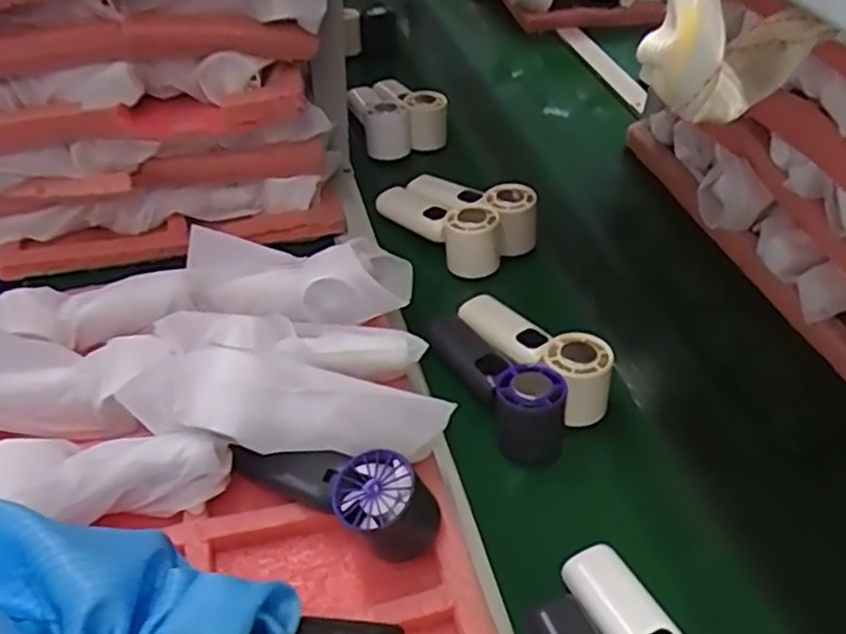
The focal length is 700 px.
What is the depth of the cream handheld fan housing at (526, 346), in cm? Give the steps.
Edges: (479, 294), (601, 420)
Real size: about 14.8 cm
Size in pixels = sqrt((601 - 479)^2 + (420 - 294)^2) = 175 px
Distance from the camera = focal length * real size / size in pixels = 700 * 14.8 / 175 = 59.2 cm
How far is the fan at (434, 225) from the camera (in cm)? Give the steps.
Edges: (376, 210), (497, 240)
Real size: about 12.8 cm
Size in pixels = sqrt((497 - 376)^2 + (240 - 210)^2) = 125 px
Distance from the camera = focal length * real size / size in pixels = 700 * 12.8 / 125 = 71.7 cm
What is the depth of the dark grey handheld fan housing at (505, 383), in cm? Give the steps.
Edges: (453, 314), (550, 462)
Real size: about 14.3 cm
Size in pixels = sqrt((550 - 453)^2 + (462 - 314)^2) = 177 px
Distance from the camera = focal length * real size / size in pixels = 700 * 14.3 / 177 = 56.6 cm
